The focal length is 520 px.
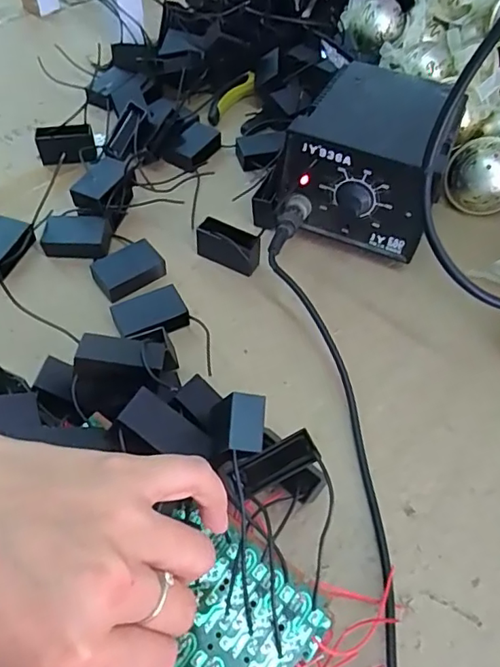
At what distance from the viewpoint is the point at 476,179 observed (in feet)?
1.42

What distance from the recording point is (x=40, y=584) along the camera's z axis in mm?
161

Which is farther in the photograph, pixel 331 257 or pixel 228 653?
pixel 331 257

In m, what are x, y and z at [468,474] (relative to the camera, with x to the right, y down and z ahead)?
(0.135, 0.087, 0.323)

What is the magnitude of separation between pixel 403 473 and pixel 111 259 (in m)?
0.25

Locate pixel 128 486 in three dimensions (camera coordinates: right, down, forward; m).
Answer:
(-0.044, 0.055, 0.190)

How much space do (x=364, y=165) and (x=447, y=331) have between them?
0.444 feet

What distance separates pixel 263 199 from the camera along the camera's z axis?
422 mm

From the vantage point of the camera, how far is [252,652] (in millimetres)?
233

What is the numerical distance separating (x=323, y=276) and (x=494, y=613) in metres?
0.24

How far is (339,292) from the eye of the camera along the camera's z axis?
40.3 cm

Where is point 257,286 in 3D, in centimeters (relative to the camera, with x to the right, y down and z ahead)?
(0.6, -3.6, 40.5)

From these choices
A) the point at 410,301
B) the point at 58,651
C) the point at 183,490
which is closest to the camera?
the point at 58,651

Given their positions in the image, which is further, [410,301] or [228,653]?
[410,301]

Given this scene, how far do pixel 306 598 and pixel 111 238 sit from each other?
0.995 feet

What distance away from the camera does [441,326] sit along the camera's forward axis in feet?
1.28

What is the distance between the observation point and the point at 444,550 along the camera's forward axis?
0.29 metres

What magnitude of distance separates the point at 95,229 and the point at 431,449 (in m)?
0.29

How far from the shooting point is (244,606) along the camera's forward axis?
0.799ft

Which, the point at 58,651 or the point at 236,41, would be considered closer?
the point at 58,651

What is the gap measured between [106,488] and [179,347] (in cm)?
19.1

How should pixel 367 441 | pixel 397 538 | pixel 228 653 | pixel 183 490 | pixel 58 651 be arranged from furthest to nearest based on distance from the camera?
pixel 367 441 > pixel 397 538 > pixel 228 653 > pixel 183 490 > pixel 58 651

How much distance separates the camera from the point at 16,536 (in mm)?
166
